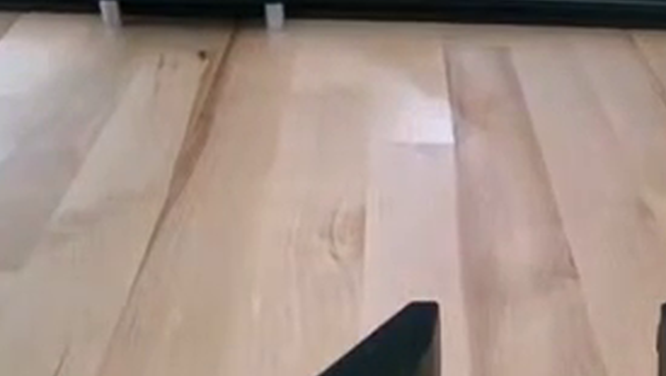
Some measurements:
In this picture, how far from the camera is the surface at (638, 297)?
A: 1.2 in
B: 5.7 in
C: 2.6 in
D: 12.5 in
D: 12.5 in
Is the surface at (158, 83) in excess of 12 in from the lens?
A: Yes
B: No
A: Yes
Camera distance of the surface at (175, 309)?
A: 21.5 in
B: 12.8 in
B: 12.8 in
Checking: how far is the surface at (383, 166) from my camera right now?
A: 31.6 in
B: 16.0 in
B: 16.0 in
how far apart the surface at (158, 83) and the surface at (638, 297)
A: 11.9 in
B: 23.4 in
A: 11.9 in
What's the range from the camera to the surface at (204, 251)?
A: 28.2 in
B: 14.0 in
B: 14.0 in
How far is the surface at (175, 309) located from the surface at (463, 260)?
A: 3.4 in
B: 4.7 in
B: 4.7 in
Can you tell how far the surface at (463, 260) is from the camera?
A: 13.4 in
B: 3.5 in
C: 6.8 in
A: 13.4 in
